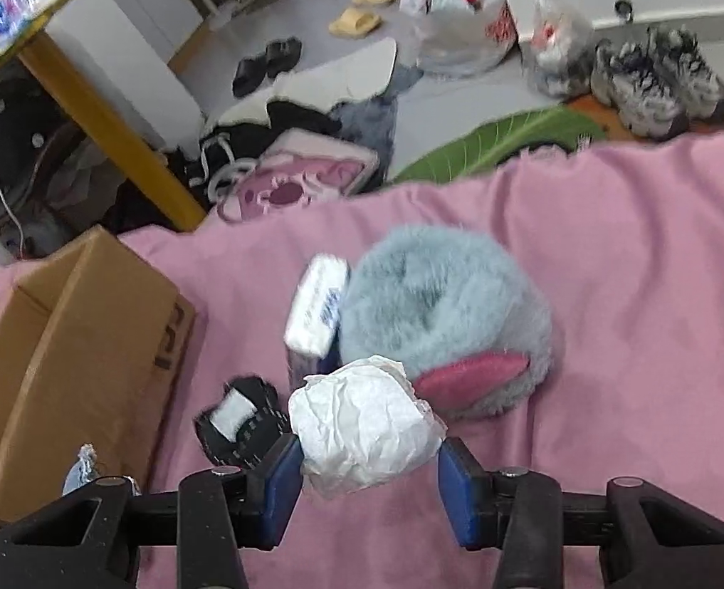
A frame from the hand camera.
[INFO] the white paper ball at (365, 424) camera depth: 13 cm
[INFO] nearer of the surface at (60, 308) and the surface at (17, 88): The surface at (60, 308)
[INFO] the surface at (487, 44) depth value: 112 cm
